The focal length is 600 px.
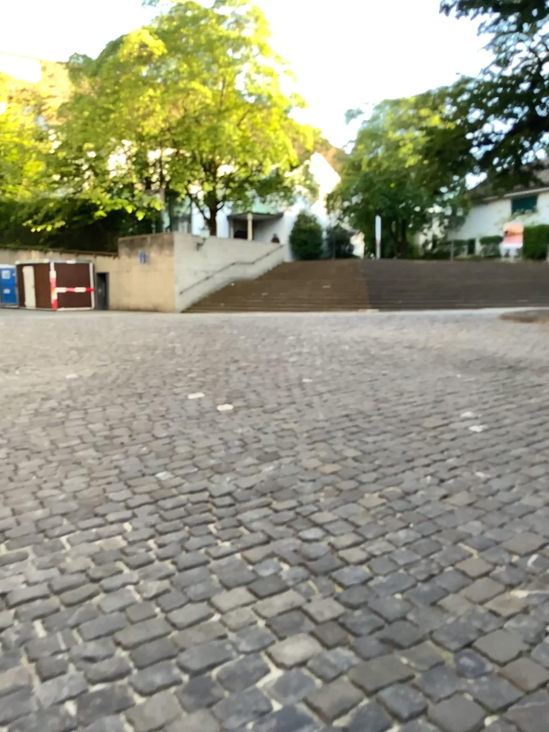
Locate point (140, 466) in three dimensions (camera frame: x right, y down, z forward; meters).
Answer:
(-0.85, 0.69, 3.83)

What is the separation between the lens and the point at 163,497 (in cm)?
335

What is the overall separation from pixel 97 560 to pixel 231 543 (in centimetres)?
60

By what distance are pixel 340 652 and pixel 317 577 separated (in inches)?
19.0

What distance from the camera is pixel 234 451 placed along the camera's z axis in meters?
4.08

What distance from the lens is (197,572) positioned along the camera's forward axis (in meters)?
2.55

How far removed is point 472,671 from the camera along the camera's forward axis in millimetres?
1912

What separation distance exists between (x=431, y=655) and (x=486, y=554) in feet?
2.51

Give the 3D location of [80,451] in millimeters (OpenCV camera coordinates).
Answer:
(-1322, 642, 4105)

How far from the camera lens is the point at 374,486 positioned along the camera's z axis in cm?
345

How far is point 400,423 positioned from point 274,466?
1312 millimetres

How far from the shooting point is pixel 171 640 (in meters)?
2.08

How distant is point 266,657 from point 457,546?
115 cm

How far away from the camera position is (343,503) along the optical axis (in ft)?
10.6

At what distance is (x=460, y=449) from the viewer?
3998 millimetres

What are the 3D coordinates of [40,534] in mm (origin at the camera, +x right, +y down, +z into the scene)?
(-1131, 857, 2910)

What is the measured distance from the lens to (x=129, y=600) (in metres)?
2.32
